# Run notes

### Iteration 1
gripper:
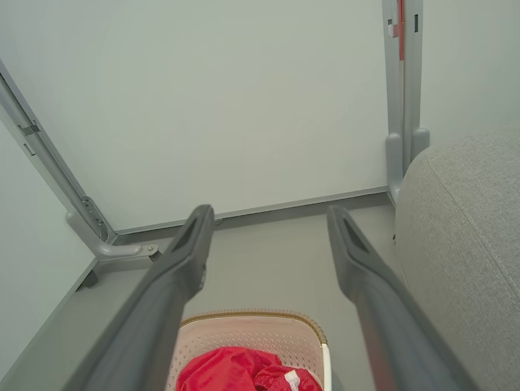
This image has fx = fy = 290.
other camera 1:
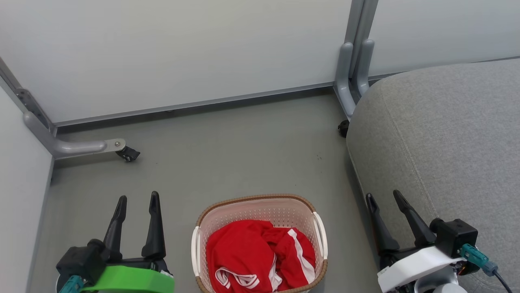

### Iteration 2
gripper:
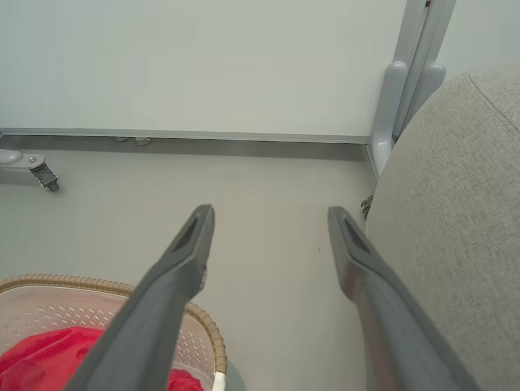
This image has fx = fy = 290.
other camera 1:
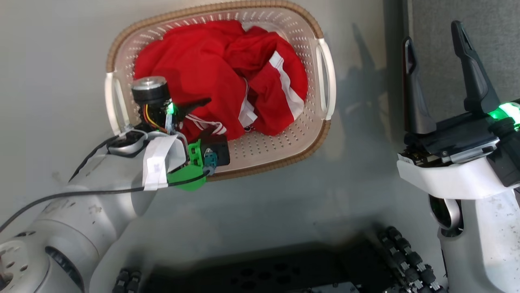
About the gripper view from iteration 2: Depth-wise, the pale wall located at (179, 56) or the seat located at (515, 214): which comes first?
The seat
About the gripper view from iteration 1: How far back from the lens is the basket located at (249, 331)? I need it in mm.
Approx. 516 mm
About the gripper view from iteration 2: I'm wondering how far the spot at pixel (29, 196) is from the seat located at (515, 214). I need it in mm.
Approx. 820 mm
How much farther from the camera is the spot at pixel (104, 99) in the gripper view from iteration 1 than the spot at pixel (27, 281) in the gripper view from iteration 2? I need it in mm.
449 mm
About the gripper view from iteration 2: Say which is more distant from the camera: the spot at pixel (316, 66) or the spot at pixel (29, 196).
The spot at pixel (29, 196)
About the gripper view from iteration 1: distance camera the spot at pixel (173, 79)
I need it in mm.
Approx. 709 mm
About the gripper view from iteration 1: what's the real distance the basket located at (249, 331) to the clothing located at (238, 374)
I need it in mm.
Approx. 68 mm
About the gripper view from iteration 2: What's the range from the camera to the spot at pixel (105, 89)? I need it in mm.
Approx. 604 mm
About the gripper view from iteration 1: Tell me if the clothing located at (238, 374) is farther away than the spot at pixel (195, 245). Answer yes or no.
Yes
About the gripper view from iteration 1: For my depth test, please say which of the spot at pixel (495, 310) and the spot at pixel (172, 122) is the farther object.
The spot at pixel (172, 122)
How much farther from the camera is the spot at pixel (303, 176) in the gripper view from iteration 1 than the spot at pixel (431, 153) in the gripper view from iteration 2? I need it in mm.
594 mm
